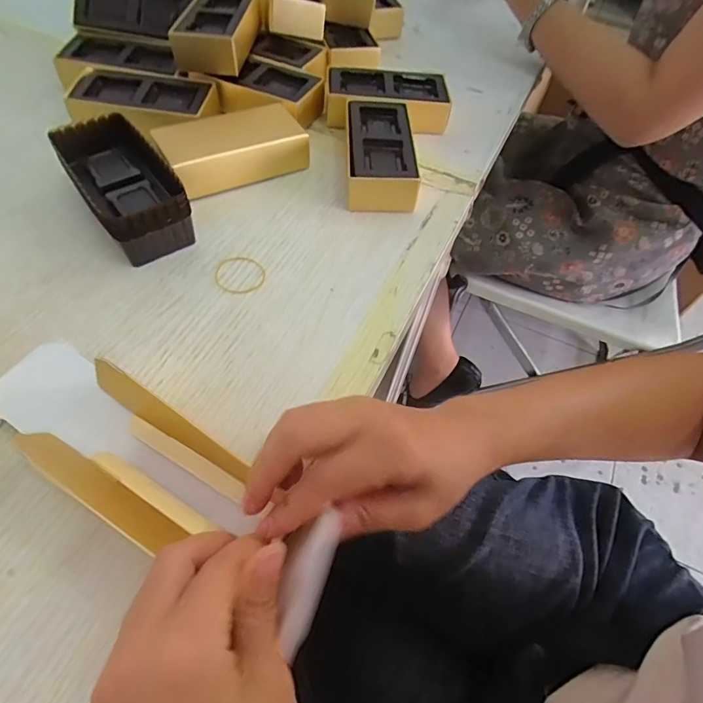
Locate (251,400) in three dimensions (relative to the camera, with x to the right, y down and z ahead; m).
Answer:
(-0.060, 0.029, 0.272)

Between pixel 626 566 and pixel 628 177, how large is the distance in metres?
0.515

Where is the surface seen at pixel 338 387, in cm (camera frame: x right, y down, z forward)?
(-0.8, 2.2, 28.1)

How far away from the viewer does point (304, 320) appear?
12.10 inches

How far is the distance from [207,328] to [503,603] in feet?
0.951

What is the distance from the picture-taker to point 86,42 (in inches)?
17.26

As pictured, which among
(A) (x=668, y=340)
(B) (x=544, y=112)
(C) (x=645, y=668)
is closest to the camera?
(C) (x=645, y=668)

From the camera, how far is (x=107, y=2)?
437mm

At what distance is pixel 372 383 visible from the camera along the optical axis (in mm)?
284

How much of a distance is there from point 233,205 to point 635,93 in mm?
435

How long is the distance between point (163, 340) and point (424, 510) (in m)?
0.191

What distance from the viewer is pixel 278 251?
0.340 m

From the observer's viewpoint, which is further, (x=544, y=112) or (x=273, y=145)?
(x=544, y=112)

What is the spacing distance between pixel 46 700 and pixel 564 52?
2.125ft

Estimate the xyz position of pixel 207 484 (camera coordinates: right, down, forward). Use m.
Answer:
(-0.075, 0.069, 0.238)

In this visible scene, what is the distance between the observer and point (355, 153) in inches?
14.11

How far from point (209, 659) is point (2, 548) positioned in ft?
0.455

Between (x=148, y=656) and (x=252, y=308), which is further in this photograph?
(x=252, y=308)

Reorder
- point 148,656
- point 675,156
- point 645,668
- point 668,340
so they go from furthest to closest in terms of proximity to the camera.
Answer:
point 668,340
point 675,156
point 645,668
point 148,656

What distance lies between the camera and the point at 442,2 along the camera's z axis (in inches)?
25.68

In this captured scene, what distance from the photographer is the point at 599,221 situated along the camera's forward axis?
62.7 centimetres

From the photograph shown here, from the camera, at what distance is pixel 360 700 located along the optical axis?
35.7cm

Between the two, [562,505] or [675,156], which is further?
[675,156]
